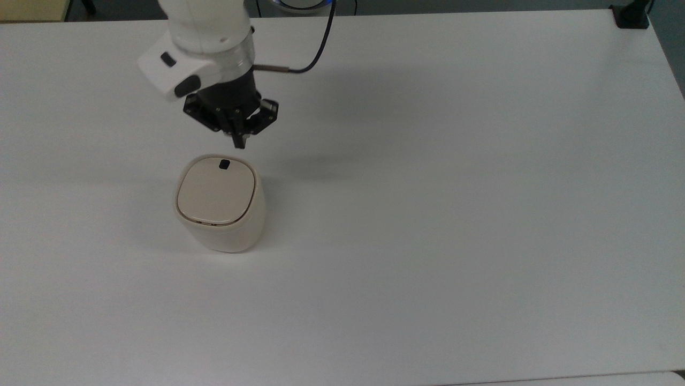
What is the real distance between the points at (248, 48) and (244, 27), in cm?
2.9
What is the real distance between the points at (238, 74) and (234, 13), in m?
0.081
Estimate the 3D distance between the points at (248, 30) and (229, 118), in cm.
16.0
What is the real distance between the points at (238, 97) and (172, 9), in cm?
14.8
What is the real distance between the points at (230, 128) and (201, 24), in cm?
22.1
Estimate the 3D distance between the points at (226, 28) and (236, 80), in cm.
8.6
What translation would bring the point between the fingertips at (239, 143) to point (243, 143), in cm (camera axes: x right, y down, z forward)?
0.9, 0.2, -1.1
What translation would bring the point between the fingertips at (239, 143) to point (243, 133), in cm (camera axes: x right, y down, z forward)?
1.5, -1.0, -4.6
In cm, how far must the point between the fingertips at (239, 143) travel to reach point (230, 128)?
5.5
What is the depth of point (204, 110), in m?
0.665
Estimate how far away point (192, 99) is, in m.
0.644
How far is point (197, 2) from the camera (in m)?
0.448
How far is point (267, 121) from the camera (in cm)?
65.5
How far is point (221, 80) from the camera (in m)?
0.543
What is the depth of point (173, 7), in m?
0.456
